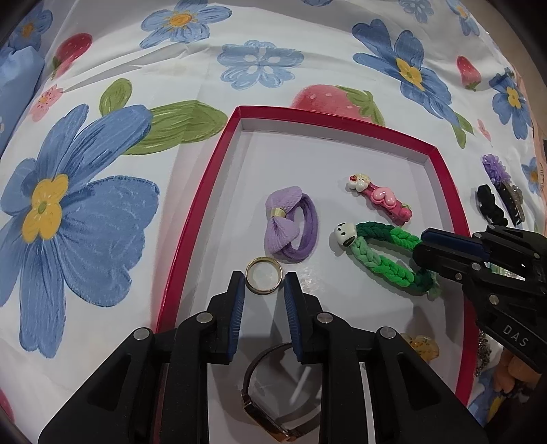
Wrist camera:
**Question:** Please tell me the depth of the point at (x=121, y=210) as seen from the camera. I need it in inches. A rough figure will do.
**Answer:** Roughly 5 inches.

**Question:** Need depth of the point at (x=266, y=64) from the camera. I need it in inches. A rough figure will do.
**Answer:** Roughly 9 inches.

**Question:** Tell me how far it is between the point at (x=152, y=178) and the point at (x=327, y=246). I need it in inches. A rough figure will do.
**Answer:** Roughly 5 inches.

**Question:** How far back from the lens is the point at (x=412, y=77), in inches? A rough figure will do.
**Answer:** Roughly 10 inches.

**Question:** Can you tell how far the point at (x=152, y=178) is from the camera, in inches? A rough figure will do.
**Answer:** Roughly 6 inches.

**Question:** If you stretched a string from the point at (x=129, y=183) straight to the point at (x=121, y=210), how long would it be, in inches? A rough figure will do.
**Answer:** Roughly 1 inch.

